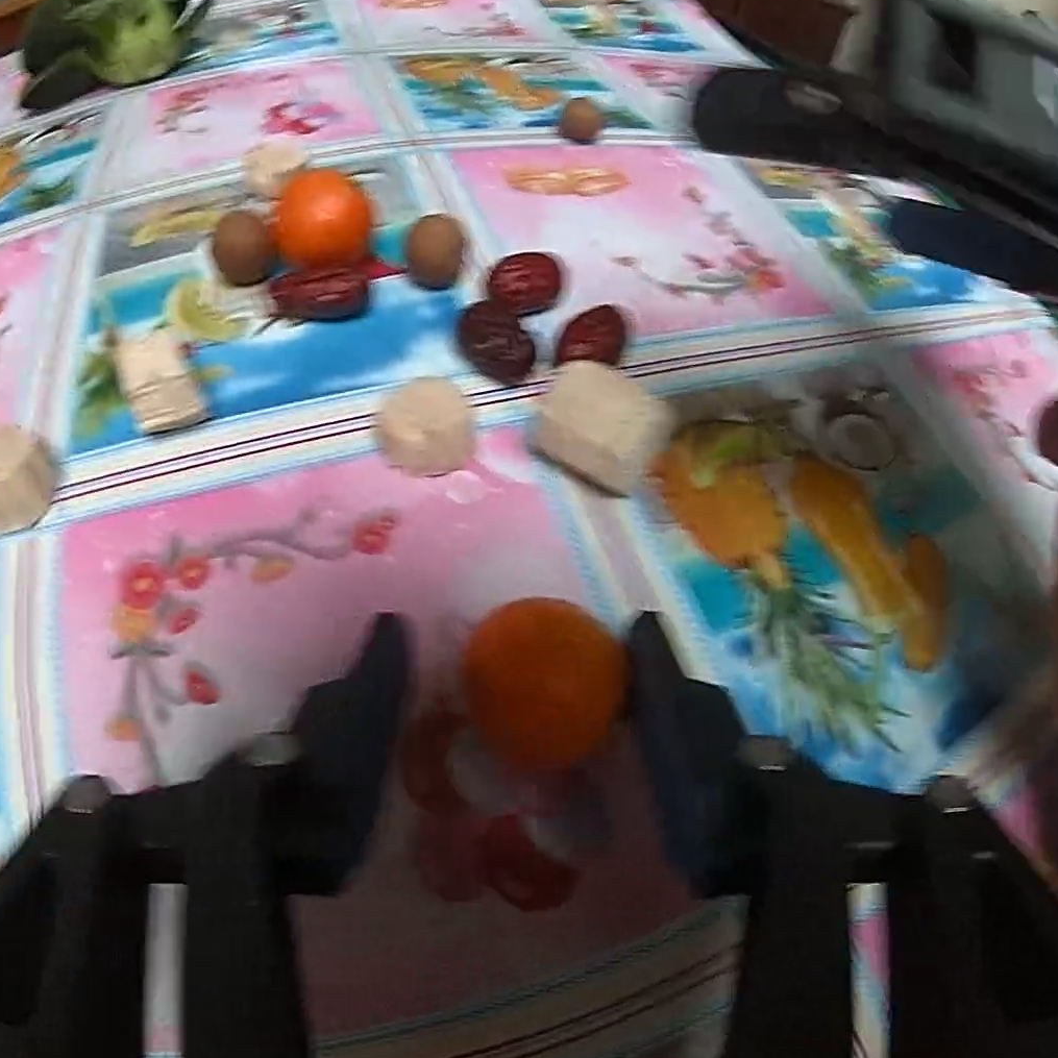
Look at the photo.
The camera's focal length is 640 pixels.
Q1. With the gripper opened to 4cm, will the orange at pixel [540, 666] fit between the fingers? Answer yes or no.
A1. yes

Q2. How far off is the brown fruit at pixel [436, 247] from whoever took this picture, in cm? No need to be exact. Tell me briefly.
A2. Somewhere near 18cm.

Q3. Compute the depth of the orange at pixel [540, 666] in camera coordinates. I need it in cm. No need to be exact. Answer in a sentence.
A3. It's about 10cm away.

